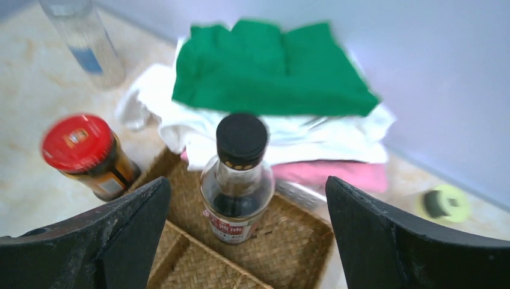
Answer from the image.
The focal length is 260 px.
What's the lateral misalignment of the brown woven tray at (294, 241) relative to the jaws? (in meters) Estimate: 0.061 meters right.
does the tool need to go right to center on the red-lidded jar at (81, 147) No
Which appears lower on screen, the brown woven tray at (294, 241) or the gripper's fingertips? In the image, the brown woven tray at (294, 241) appears lower than the gripper's fingertips.
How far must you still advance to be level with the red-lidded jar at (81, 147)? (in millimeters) About 86 millimeters, forward only.
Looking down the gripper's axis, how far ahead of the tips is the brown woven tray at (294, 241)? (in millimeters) Still 55 millimeters.
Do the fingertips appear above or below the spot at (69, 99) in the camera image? The fingertips appear below the spot at (69, 99) in the camera image.
